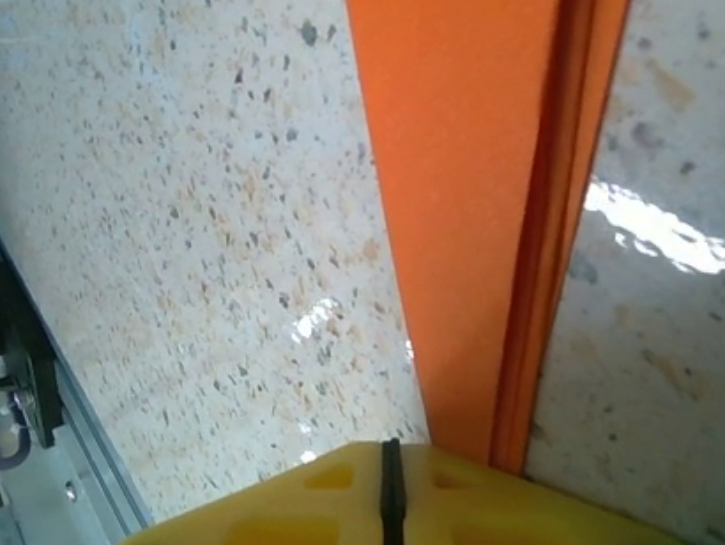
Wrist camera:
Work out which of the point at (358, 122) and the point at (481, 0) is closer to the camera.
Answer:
The point at (481, 0)
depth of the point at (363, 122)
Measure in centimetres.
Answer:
8.9 centimeters
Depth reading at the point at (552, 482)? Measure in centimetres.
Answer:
7.9 centimeters
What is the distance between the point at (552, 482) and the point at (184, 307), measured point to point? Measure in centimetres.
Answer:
10.6 centimeters
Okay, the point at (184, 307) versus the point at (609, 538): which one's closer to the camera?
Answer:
The point at (609, 538)
